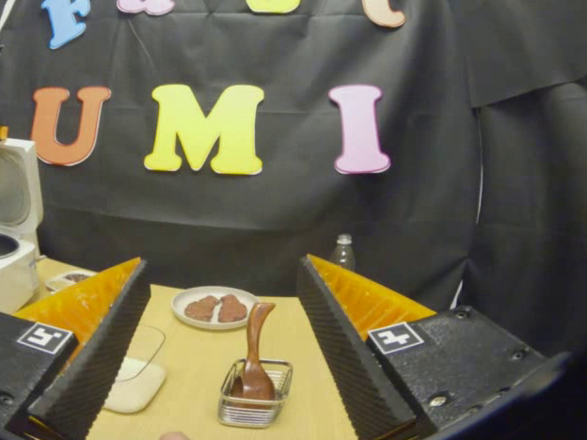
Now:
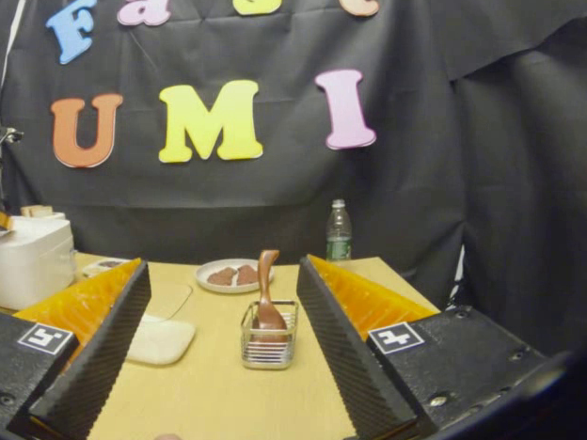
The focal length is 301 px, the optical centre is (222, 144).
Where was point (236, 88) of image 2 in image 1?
[239, 94]
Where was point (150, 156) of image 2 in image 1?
[135, 161]
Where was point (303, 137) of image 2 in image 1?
[309, 156]
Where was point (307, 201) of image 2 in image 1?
[305, 228]
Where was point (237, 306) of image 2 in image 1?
[216, 346]
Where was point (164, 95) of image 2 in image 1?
[157, 93]
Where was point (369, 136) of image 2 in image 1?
[382, 162]
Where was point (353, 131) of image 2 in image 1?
[365, 154]
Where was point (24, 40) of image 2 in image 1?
[16, 21]
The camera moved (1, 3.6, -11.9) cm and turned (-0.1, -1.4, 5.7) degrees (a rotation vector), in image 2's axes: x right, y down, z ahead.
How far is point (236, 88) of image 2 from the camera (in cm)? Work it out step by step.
Same point in image 1: (239, 94)
Lens distortion: too large to triangulate
Estimated depth ~ 102.1 cm
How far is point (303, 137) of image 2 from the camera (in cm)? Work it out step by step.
Same point in image 1: (309, 156)
Lens distortion: small
Without the rotation = (309, 156) rotated by (0.1, 1.4, -5.7) degrees = (318, 146)
Parallax in x = 318 - 303 = 15 px
Pixels from centre = 318 - 222 = 96 px
Depth = (focal length * move right - pixels from centre * move ahead) / parallax = (301 * 1 - 96 * (-11.9)) / 15 = (301 - (-1142.4)) / 15 = 1443.4 / 15 = 96.2 cm
